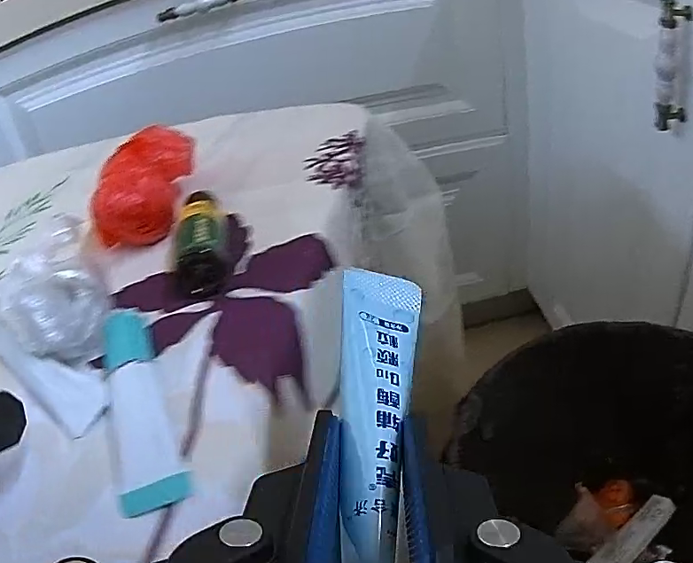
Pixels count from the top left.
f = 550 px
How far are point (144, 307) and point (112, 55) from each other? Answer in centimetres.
55.5 centimetres.
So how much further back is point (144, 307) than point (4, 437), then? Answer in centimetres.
8.8 centimetres.
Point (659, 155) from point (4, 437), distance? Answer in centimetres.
53.6 centimetres.
